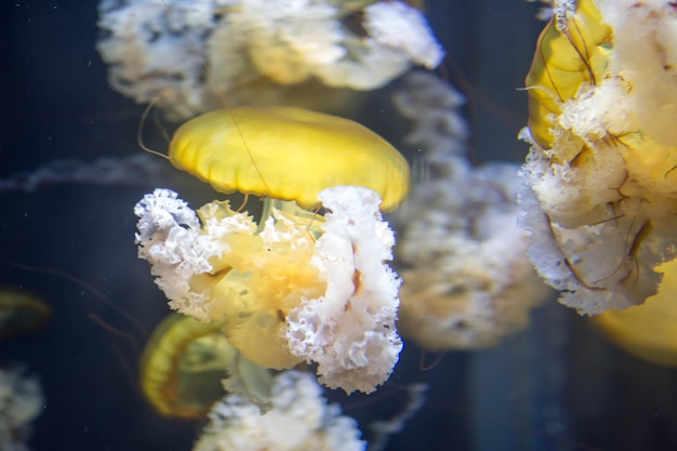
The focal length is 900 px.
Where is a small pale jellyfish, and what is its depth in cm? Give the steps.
Pixel: (194, 368)
Edge pixels: (141, 360), (270, 380)
Apparent size = √((270 − 141)² + (380 − 360)²) = 131 px
True size ≈ 11.9 cm
Distance from the camera = focal length × true size / apparent size = 900 × 11.9 / 131 = 81.8 cm
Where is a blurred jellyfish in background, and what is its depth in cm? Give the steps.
Pixel: (458, 233)
Edge pixels: (429, 75), (479, 347)
Apparent size = √((479 − 429)² + (347 − 75)²) = 277 px
True size ≈ 24.6 cm
Distance from the camera = focal length × true size / apparent size = 900 × 24.6 / 277 = 79.9 cm
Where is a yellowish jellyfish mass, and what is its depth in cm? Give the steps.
Pixel: (289, 246)
Edge pixels: (204, 116), (377, 384)
Apparent size = √((377 − 204)² + (384 − 116)²) = 319 px
True size ≈ 26.5 cm
Distance from the camera = focal length × true size / apparent size = 900 × 26.5 / 319 = 74.8 cm
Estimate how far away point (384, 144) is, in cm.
78.4
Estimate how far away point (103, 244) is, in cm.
80.3
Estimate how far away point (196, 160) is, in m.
0.76
